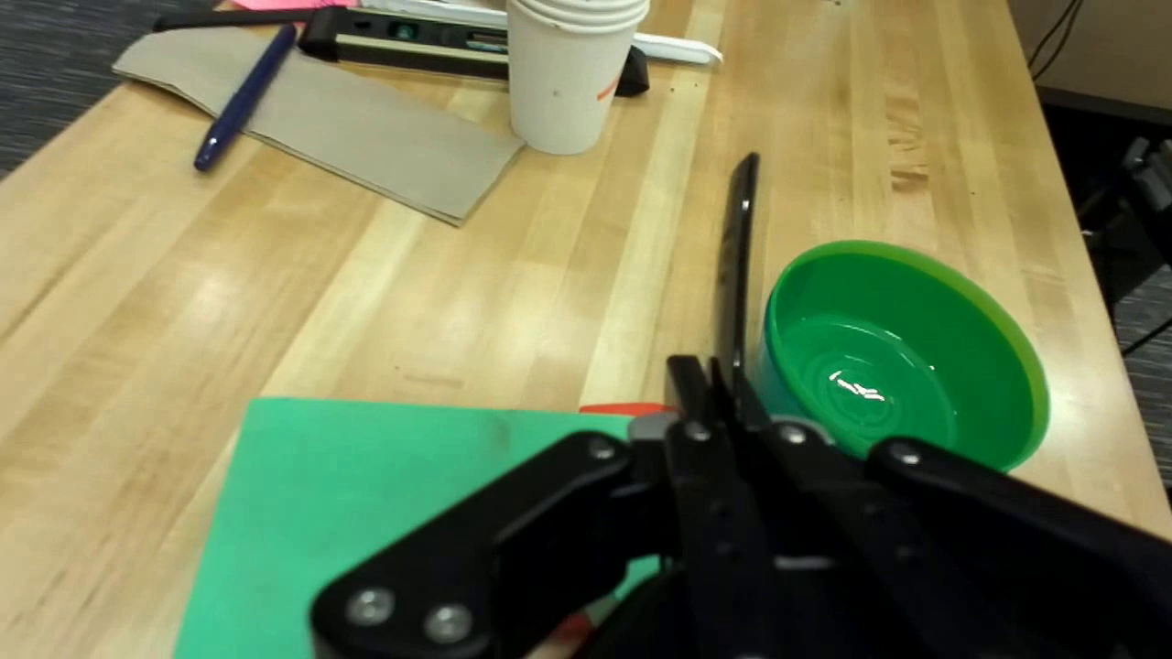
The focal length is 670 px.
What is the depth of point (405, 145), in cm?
40.5
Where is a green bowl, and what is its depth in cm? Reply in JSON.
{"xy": [879, 365], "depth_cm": 33.8}
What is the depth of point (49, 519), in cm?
25.9
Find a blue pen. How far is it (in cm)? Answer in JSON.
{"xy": [246, 98], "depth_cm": 39.9}
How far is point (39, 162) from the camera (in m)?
0.364
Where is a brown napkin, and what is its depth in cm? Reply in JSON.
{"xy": [365, 136], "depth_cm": 40.4}
